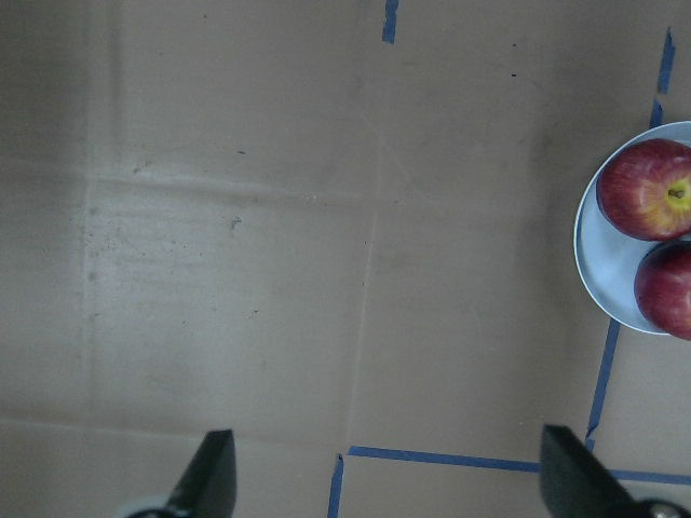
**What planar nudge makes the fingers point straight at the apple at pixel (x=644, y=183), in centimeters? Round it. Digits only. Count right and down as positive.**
+21, -9

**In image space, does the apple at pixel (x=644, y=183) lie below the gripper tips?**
no

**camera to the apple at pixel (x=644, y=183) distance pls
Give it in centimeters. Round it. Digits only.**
37

